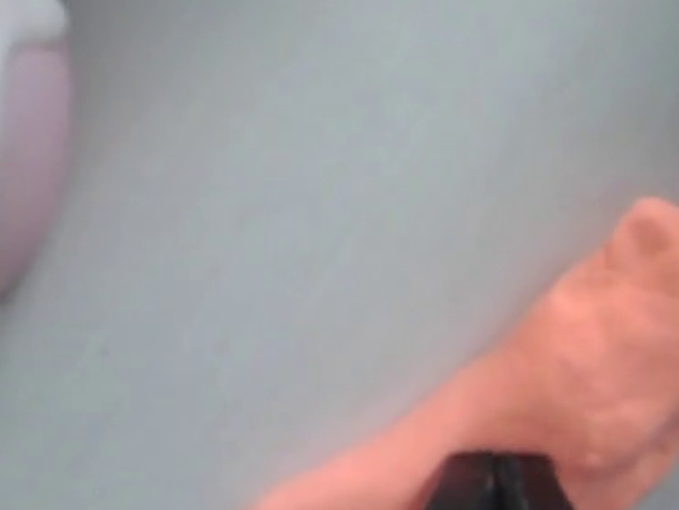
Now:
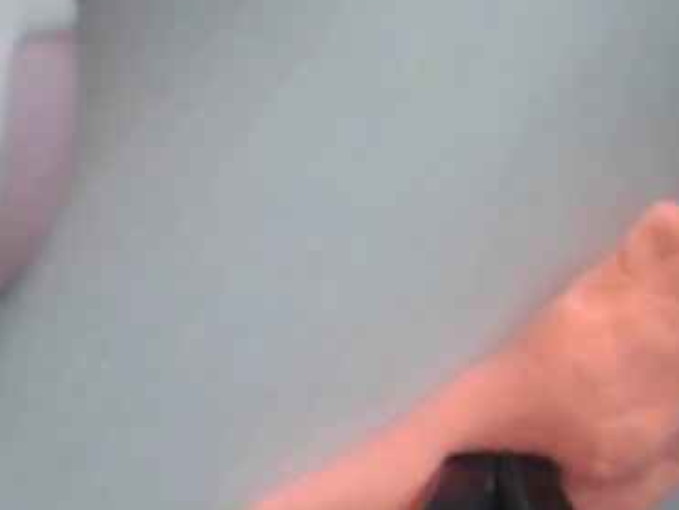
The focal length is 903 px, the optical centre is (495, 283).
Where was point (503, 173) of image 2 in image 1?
[489, 171]
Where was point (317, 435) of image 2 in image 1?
[312, 431]
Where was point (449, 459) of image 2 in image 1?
moved
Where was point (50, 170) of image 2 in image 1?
[45, 175]
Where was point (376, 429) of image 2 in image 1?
[370, 425]
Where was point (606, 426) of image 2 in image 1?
[595, 416]
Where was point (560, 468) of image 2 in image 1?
[553, 462]
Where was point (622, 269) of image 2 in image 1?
[609, 262]
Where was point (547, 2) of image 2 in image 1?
[529, 2]
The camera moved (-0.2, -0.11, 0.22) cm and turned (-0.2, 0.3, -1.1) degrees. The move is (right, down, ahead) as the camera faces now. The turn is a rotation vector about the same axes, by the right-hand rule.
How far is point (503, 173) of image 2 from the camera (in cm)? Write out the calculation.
In image 1: (489, 171)
Lens distortion: small
With the camera's turn undone = (489, 171) rotated by (0.2, -0.3, 1.1) degrees = (486, 168)
Parallax in x = 486 - 503 = -17 px
Pixels from centre = 486 - 495 = -9 px
Depth = (focal length × move right - pixels from centre × move ahead) / parallax = (903 × (-0.2) - (-9) × 0.22) / (-17) = (-180.6 - (-1.98)) / (-17) = -178.62 / (-17) = 10.5 cm
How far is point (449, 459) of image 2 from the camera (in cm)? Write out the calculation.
In image 1: it moved, so can't triangulate
Depth by eye ≈ 11.4 cm
